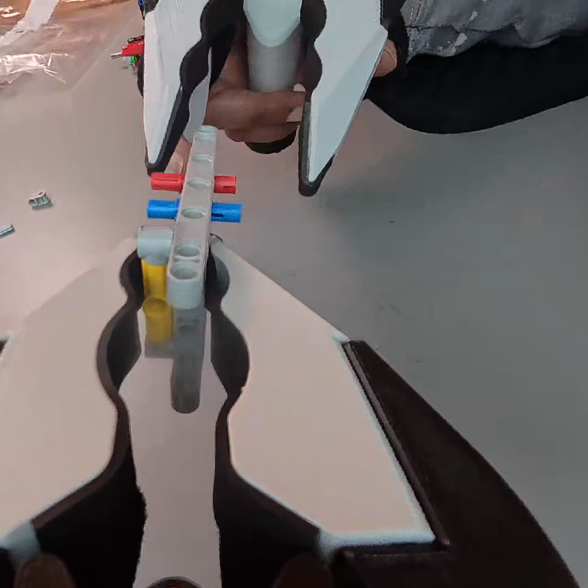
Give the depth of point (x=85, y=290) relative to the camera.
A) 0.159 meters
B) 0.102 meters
B)

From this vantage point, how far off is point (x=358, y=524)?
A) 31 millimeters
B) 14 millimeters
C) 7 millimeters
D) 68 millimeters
D)

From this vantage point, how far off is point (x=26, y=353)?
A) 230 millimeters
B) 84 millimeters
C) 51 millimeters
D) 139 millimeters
B)

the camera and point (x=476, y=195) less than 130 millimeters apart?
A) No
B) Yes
A)

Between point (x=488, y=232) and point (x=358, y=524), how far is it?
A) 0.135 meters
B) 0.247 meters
B)

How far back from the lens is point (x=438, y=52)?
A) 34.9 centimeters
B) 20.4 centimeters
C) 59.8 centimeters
A)

